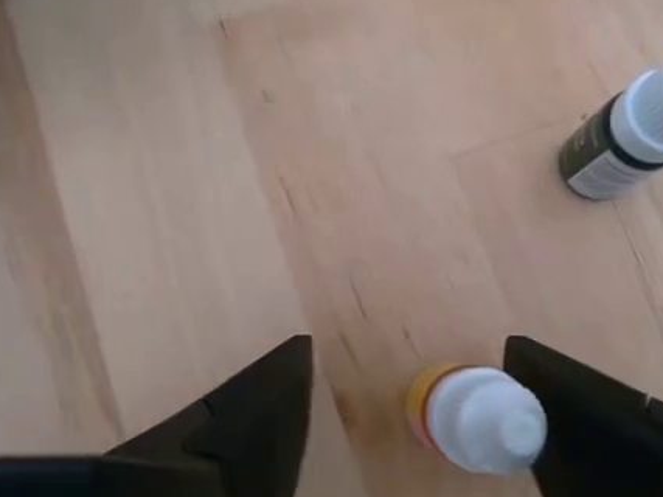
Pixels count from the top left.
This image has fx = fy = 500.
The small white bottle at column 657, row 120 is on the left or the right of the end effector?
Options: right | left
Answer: right
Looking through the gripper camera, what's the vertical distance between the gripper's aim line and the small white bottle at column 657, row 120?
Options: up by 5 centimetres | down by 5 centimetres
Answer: up by 5 centimetres
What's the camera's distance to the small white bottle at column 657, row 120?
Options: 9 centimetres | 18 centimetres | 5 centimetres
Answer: 9 centimetres
